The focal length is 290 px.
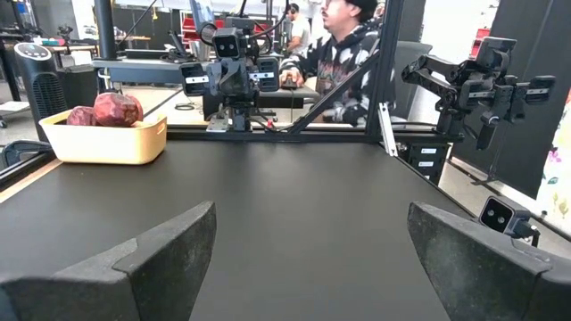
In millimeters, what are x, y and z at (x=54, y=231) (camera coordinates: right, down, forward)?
(-302, 88, 370)

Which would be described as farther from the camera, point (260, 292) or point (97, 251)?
point (97, 251)

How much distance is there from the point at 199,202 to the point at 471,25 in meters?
3.459

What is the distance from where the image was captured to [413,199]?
0.516 m

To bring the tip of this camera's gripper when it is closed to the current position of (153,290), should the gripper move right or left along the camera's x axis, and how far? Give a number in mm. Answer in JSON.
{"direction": "left", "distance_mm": 41}

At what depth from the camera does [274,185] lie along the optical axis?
0.533 meters

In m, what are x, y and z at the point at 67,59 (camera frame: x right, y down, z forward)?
(-2.696, -1.274, 3.489)

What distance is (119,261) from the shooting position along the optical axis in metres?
0.062

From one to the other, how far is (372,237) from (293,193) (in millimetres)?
156

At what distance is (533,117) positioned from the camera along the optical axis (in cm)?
219.4

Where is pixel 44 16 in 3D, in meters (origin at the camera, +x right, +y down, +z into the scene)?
(-2.991, -1.804, 3.509)

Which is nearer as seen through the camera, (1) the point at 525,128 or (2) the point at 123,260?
(2) the point at 123,260

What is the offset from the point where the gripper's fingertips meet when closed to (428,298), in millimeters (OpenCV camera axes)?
(142, 127, 200)

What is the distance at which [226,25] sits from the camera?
570 mm

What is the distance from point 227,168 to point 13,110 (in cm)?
403.6

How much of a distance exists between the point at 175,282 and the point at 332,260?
0.306 m

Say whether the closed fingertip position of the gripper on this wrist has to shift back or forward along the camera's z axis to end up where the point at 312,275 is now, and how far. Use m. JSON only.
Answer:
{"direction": "forward", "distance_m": 0.223}

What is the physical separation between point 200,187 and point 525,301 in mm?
488

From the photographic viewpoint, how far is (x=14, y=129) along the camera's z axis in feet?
9.516

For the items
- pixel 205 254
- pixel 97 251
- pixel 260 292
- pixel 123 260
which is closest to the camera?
pixel 123 260

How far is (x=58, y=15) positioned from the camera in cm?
354.7

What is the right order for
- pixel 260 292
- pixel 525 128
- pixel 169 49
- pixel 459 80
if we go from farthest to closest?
pixel 525 128
pixel 169 49
pixel 459 80
pixel 260 292

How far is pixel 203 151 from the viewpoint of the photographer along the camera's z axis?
0.658 meters

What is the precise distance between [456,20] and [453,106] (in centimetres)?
295.0

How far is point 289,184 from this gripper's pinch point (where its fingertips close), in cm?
43.2

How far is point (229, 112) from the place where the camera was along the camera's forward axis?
2.442ft
